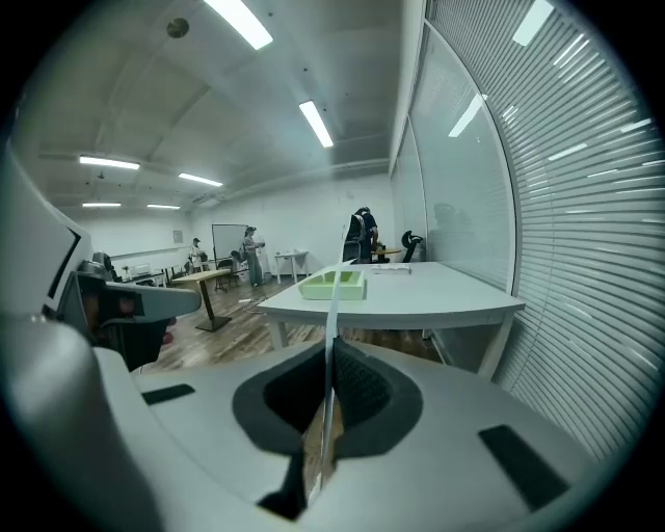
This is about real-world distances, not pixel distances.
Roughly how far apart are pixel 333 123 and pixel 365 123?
720mm

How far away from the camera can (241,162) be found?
3736 millimetres

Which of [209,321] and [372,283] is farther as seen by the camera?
[209,321]

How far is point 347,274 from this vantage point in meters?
0.871

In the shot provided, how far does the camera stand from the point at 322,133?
2.232 m

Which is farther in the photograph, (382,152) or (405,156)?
(382,152)

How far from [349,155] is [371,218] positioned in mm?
2472

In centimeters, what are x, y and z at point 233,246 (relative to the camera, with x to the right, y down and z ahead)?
(-266.8, -45.1, 388.3)

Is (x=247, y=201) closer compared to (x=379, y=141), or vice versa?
(x=379, y=141)

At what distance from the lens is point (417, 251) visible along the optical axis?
185.5 cm

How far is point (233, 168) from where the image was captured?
12.877 feet

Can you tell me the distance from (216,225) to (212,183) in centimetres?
114.1

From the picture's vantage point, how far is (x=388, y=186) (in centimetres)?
358.0

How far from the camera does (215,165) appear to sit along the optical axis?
11.445ft

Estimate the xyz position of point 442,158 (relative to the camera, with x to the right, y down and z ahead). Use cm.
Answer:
(80.8, -76.4, 87.8)

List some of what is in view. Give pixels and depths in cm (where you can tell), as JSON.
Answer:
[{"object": "sheet", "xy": [334, 312]}, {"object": "green box", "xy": [350, 292], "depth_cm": 58.9}]

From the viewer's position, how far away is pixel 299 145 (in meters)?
3.558

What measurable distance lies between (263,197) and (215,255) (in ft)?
7.468
